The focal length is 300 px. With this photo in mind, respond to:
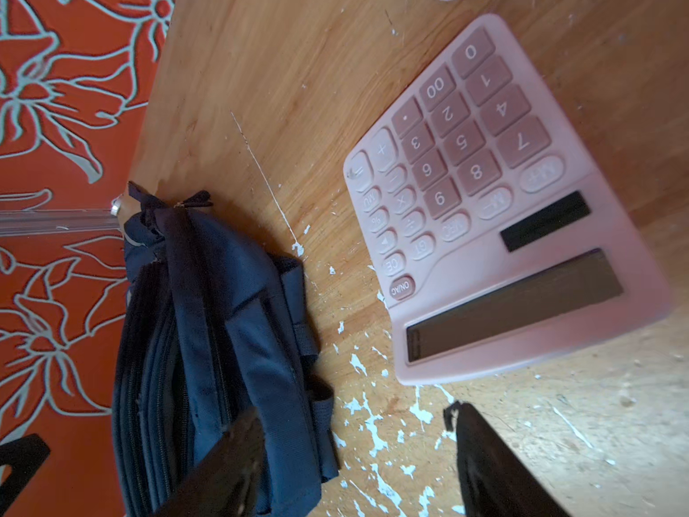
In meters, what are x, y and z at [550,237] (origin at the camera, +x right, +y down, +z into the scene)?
(0.084, -0.008, 0.117)

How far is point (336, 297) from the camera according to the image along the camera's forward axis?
25.4cm

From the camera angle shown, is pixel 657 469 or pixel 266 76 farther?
pixel 266 76

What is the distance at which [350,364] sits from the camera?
0.253m

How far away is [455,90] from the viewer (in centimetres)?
15.1

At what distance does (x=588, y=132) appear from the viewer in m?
0.125

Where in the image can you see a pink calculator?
[497, 211]

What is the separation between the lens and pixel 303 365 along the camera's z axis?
0.275m

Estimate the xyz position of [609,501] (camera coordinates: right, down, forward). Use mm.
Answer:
(126, 108, 139)

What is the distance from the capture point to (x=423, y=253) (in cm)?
16.5

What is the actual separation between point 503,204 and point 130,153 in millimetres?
725

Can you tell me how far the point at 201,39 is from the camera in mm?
356

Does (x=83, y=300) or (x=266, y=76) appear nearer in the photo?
(x=266, y=76)

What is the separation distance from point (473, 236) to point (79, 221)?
88.1 cm

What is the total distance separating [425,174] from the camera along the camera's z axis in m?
0.165

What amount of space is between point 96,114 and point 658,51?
70.5 centimetres

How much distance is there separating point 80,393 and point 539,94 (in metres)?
0.839

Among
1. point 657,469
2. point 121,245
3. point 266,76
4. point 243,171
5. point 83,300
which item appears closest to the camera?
point 657,469
